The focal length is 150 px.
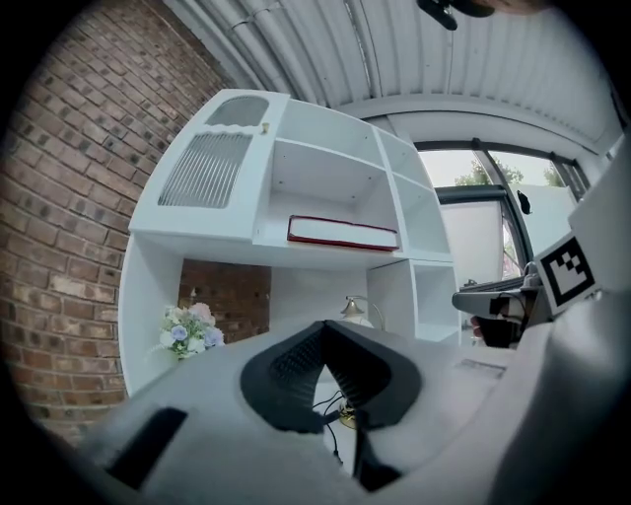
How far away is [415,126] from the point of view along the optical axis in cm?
104.2

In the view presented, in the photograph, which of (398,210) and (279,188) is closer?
(398,210)

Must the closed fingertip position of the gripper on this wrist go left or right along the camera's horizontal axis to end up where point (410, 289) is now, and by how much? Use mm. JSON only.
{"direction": "right", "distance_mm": 249}

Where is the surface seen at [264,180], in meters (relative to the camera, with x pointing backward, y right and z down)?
(-0.322, -0.127, -0.166)

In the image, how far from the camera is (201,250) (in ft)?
1.059

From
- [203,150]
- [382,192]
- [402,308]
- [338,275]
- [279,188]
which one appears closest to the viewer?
[203,150]

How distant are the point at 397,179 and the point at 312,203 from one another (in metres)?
0.364

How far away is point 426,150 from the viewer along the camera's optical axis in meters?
1.178

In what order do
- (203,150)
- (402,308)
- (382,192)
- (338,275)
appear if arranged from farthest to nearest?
(338,275) → (382,192) → (402,308) → (203,150)

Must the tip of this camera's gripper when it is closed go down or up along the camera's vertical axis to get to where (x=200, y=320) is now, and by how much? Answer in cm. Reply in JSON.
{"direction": "down", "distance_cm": 14.6}

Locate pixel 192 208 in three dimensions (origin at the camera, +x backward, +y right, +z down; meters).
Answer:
(-0.240, -0.252, -0.083)

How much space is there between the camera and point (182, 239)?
247mm

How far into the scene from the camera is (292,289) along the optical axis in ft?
3.188

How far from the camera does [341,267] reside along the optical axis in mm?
517

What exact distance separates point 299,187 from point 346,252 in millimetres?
382

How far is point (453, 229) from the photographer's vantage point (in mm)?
976

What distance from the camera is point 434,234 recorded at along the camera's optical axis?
1.808 ft

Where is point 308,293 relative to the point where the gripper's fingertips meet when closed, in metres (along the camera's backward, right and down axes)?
(-0.824, -0.075, 0.227)

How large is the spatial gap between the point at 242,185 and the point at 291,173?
266 millimetres

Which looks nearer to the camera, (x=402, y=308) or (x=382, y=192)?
(x=402, y=308)

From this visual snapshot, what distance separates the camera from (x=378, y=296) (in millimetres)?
502

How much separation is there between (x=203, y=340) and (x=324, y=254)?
39.3 centimetres

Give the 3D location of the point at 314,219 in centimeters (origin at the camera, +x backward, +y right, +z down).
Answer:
(-30.6, -0.9, -6.4)

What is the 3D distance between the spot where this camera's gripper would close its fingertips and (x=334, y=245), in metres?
0.221

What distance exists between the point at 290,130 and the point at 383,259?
0.698 meters

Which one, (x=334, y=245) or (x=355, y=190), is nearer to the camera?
(x=334, y=245)

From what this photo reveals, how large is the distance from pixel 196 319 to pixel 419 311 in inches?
33.51
